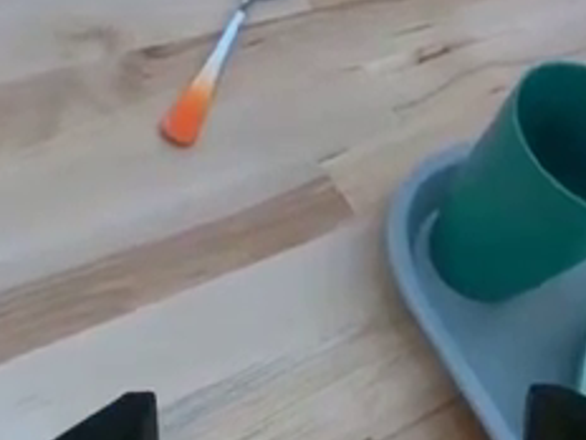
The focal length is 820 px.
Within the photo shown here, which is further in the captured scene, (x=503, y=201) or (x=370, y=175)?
(x=370, y=175)

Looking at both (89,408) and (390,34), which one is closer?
(89,408)

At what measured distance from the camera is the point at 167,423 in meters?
0.328

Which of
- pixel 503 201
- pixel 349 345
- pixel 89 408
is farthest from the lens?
pixel 349 345

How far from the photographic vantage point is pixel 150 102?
0.412 meters

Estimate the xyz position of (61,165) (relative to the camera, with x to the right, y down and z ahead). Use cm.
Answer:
(-10.7, -2.5, 37.7)

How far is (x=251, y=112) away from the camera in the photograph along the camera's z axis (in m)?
0.430

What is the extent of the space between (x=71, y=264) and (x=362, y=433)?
0.481 ft

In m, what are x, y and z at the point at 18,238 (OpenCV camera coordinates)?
(-0.119, 0.008, 0.351)

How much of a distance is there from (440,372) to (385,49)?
0.201 metres

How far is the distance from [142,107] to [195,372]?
0.141 meters

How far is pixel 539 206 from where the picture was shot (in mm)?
329

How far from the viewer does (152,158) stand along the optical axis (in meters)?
0.395

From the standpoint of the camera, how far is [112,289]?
352 mm

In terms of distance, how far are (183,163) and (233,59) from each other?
3.04 inches

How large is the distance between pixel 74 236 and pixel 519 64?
30.3cm

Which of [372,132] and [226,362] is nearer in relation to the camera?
[226,362]

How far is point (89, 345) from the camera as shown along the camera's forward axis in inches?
13.21

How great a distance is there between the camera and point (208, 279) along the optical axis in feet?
1.212

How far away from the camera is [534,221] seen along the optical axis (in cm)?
33.7

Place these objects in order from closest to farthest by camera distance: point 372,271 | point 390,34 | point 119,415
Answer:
point 119,415
point 372,271
point 390,34

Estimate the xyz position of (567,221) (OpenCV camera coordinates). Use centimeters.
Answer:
(10.8, 0.1, 32.7)

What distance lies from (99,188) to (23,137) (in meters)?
0.042
